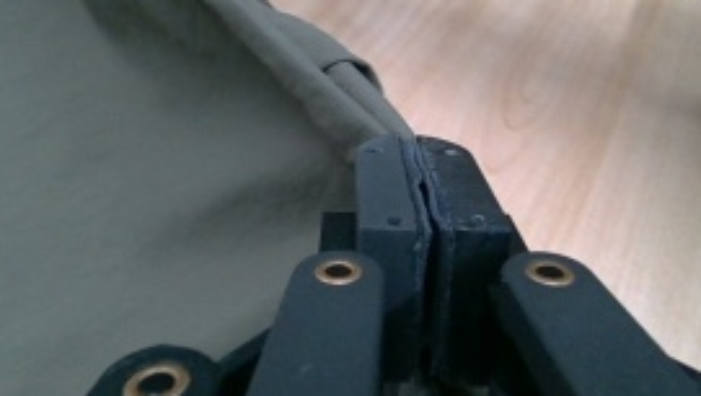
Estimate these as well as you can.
**The spot at pixel <117, 254> is less than 4 inches from camera, true?**
no

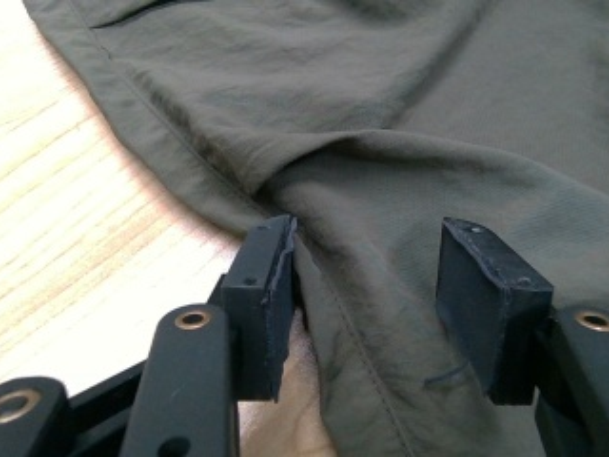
**The spot at pixel <448, 357> is less than 2 inches from camera, true?**
no

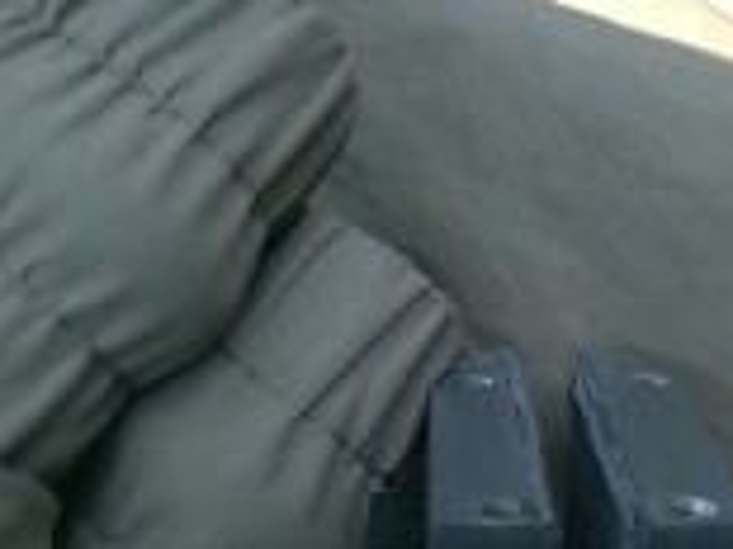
**The spot at pixel <692, 163> is less than 3 inches from camera, true?**
no

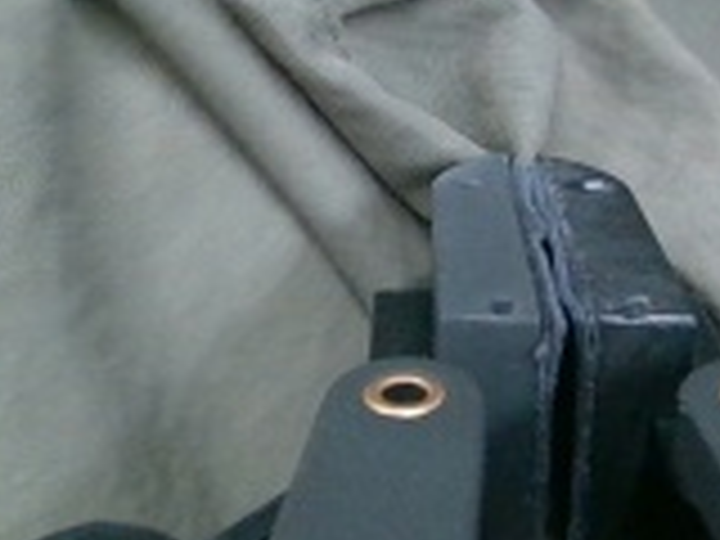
**The spot at pixel <515, 474> is less than 1 inch from camera, true?**
no

